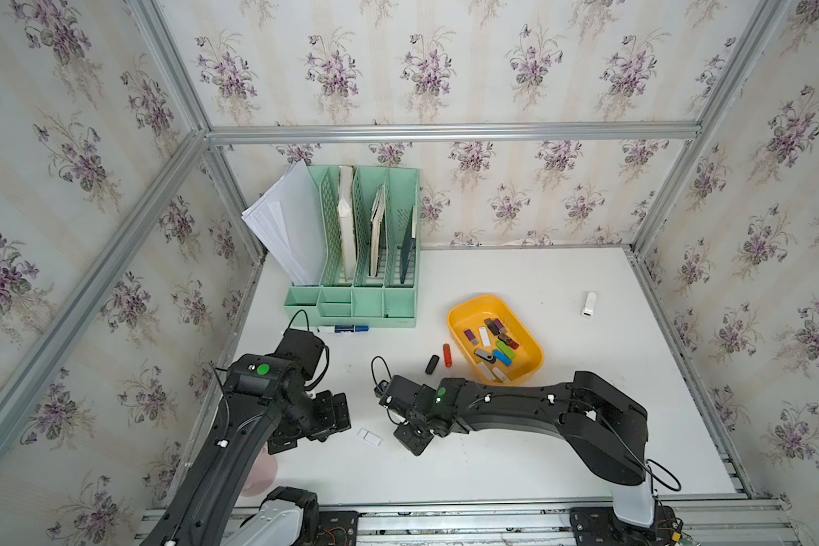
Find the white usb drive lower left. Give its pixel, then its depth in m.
(372, 438), 0.860 m
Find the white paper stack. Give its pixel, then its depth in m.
(287, 218), 0.972 m
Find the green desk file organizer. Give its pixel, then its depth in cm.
(370, 265), 112.6 cm
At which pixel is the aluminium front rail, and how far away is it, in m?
(767, 527), 0.784 m
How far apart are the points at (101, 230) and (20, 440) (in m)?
0.34
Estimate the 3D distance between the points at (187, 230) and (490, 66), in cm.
79.3
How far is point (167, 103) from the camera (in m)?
0.85
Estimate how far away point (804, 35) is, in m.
0.73
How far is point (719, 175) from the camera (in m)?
0.95
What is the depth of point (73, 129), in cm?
63.6
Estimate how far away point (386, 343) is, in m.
1.05
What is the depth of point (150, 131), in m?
0.80
